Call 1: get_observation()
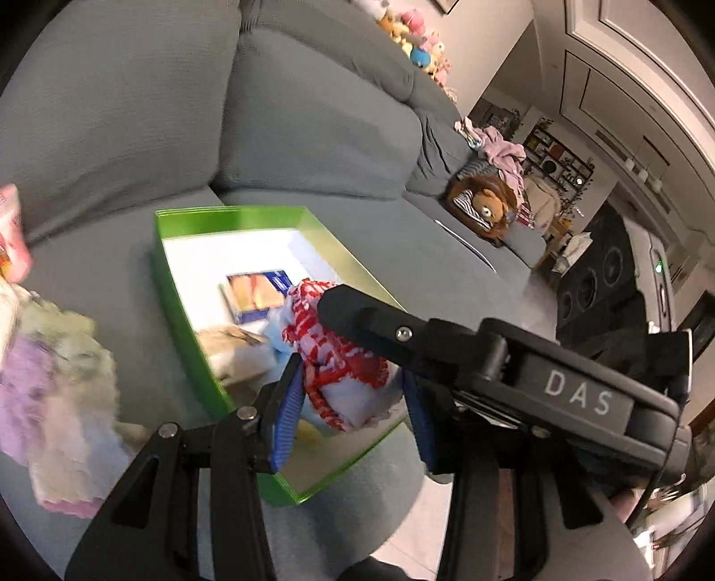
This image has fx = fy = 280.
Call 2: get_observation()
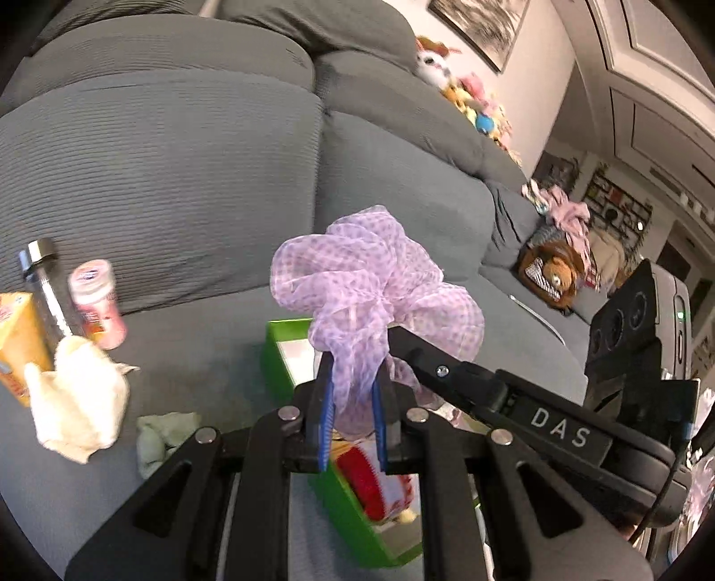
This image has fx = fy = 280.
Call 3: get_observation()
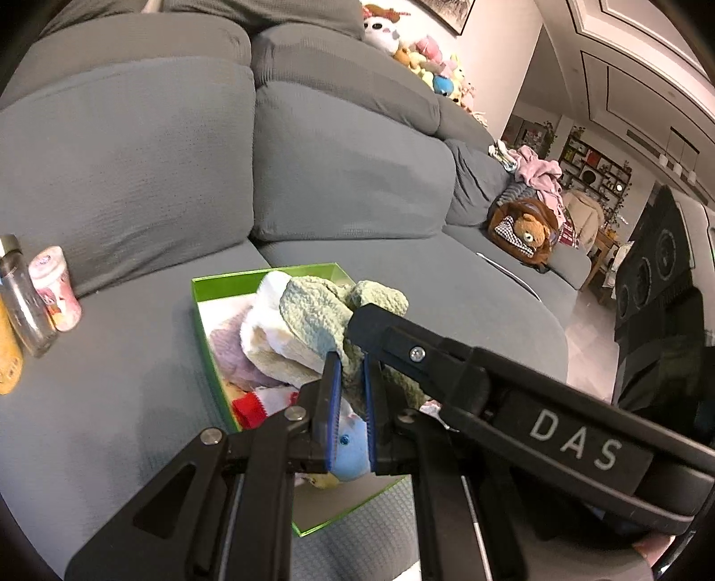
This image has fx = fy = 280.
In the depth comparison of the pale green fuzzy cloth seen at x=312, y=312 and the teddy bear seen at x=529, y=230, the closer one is the pale green fuzzy cloth.
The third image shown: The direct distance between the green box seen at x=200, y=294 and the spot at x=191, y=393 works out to 10.8 cm.
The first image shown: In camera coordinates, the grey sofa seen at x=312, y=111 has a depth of 44.2 cm.
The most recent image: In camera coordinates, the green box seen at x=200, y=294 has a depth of 26.7 cm.
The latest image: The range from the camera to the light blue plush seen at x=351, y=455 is 17.6 cm.
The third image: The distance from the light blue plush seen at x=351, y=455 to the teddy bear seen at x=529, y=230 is 110.7 cm.
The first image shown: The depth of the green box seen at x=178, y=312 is 16.6 cm.
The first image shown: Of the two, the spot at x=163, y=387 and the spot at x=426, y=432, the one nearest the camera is the spot at x=426, y=432.
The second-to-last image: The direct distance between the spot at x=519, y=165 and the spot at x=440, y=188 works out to 100.0 cm.
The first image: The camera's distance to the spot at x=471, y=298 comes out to 54.3 cm.
